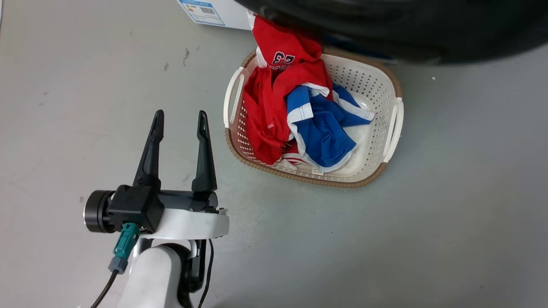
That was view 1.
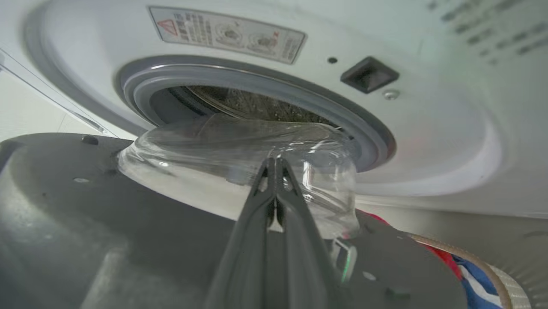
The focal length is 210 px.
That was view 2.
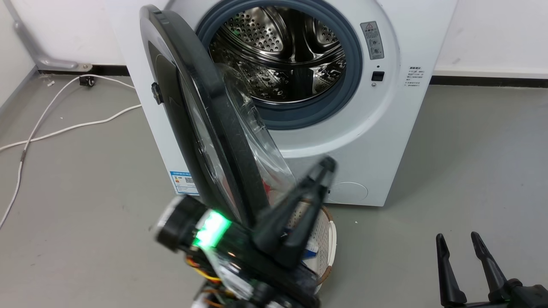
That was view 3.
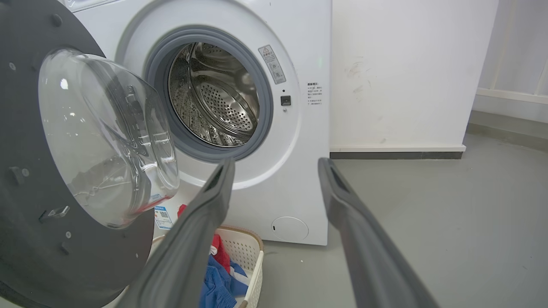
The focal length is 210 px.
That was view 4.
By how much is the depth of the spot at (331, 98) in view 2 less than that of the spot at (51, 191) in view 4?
6 cm
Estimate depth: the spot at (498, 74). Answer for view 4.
about 109 cm
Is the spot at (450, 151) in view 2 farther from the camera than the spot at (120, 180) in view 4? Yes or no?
no
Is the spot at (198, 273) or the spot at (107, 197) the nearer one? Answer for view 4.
the spot at (198, 273)
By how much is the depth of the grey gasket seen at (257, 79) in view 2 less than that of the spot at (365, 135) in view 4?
93 cm
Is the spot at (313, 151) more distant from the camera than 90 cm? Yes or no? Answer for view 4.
no
